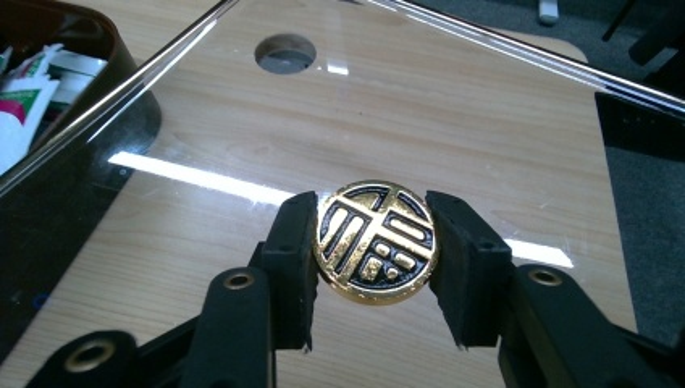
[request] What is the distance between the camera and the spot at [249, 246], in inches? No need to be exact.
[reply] Around 8 inches.
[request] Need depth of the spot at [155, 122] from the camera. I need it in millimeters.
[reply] 238 millimeters from the camera.
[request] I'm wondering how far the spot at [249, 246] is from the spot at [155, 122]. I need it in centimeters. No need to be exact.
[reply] Roughly 11 centimeters.
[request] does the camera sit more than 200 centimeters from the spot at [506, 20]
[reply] No.
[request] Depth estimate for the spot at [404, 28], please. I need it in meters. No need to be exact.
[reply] That's 0.31 meters.
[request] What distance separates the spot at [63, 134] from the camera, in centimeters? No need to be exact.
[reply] It's 17 centimeters away.
